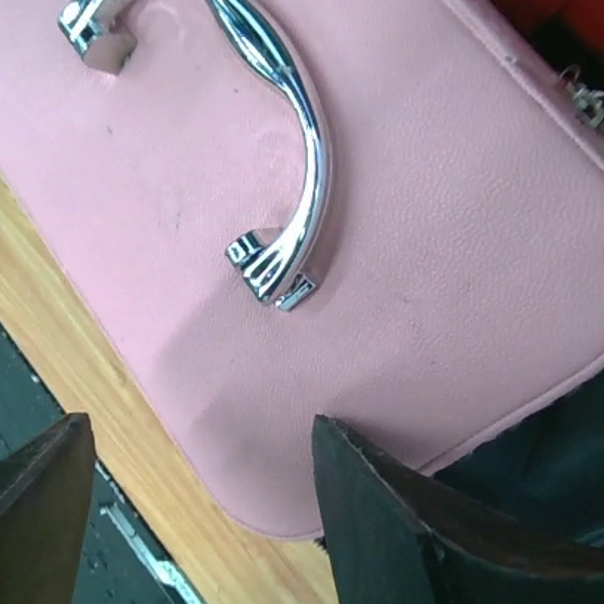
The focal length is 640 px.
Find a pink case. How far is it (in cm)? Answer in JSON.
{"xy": [490, 250], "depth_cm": 12.1}
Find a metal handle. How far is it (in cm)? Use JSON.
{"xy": [267, 265], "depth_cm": 14.2}
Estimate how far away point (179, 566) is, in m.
0.410
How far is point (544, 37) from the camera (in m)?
0.193
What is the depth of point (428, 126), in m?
0.123
